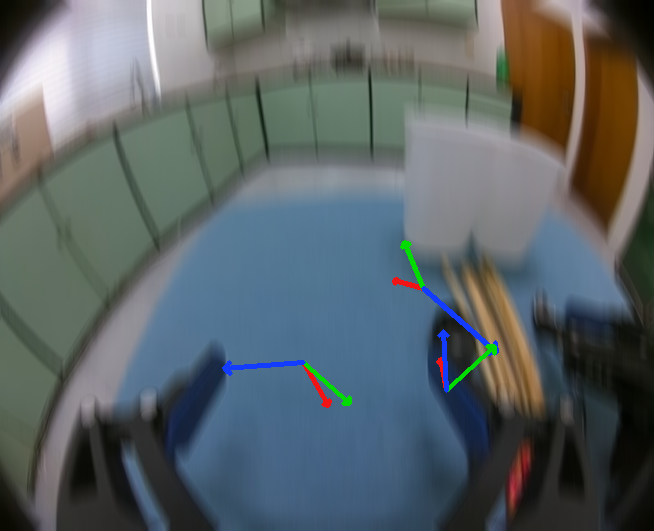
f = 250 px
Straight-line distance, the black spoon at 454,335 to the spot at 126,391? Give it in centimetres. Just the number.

25.2

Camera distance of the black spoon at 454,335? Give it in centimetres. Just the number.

14.5

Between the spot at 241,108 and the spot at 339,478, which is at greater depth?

spot at 241,108

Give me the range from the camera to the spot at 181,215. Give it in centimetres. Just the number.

124.3

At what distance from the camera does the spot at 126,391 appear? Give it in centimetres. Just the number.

14.0

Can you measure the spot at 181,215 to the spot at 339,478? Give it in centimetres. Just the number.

149.5

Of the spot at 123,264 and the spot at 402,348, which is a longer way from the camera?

spot at 123,264

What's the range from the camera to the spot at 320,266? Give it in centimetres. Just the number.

22.6

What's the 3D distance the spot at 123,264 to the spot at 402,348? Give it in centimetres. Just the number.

130.1

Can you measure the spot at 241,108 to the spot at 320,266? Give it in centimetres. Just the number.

193.0

